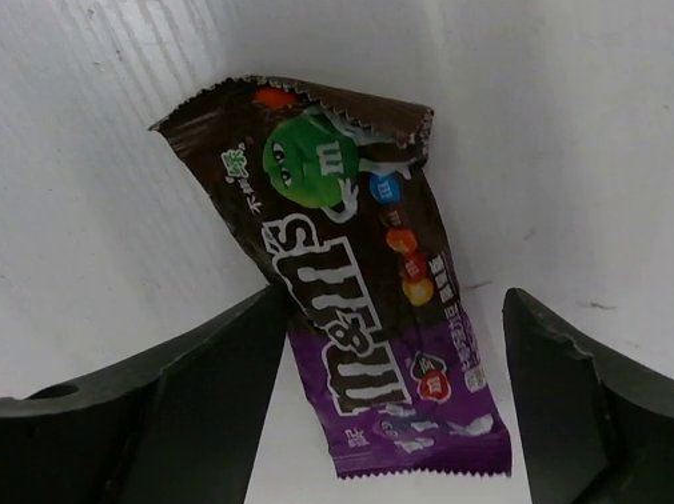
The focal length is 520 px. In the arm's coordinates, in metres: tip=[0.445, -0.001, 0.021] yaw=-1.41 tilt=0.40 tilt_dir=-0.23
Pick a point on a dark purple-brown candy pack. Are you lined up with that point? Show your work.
Dark purple-brown candy pack: pixel (310, 172)
Where the gripper would land: (393, 298)
Error right in the picture ~ -0.019 m
Error up in the picture ~ 0.045 m
Picture right, in the arm's axes = (cos(yaw), sin(yaw)) = (cos(-1.41), sin(-1.41)) = (0.160, -0.987)
Picture up, in the arm's axes = (-sin(yaw), cos(yaw)) = (0.987, 0.160)
Move = error right * picture right + error up * picture up = -0.019 * (0.160, -0.987) + 0.045 * (0.987, 0.160) = (0.041, 0.026) m
Target = tip + move = (0.445, -0.001) + (0.041, 0.026) = (0.486, 0.025) m
Distance to move = sqrt(0.041**2 + 0.026**2) = 0.049 m
Lined up (within 0.02 m)? 0.049 >= 0.02, so no
